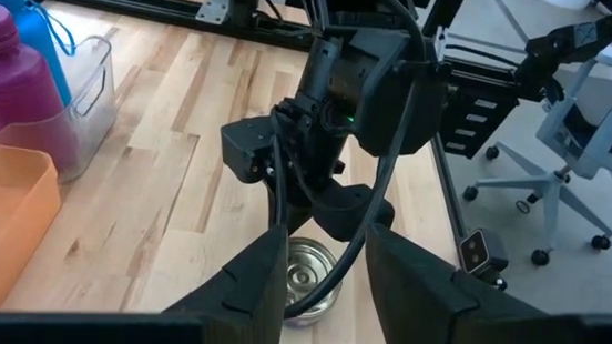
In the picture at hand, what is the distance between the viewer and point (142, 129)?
49.4 centimetres

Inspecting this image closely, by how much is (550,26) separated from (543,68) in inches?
136.31

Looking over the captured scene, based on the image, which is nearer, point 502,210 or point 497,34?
point 502,210

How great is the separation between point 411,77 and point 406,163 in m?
0.353

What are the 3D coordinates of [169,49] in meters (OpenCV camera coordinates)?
(-0.243, -0.217, 0.628)

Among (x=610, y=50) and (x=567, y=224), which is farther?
(x=567, y=224)

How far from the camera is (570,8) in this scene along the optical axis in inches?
148.47

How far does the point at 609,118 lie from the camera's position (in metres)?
1.172

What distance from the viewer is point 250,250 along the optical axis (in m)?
0.085

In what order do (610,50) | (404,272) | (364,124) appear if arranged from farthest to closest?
(610,50) > (364,124) > (404,272)

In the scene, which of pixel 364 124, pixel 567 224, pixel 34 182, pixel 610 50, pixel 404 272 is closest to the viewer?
pixel 404 272

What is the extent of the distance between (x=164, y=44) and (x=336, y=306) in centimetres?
52.9

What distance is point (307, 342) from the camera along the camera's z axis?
1.171ft

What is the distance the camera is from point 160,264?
0.376 m

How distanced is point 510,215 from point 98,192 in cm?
176.3

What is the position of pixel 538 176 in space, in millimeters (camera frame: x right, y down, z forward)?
(1059, 23, 1656)

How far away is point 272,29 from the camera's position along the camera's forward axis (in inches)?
27.80

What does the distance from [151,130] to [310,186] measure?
0.305 metres

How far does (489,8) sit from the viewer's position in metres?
3.387

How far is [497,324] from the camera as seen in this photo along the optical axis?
50 millimetres

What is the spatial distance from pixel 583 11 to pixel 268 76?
460.7 centimetres

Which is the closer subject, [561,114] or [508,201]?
[561,114]

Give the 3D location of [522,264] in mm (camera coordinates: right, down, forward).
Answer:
(915, 392, 1529)
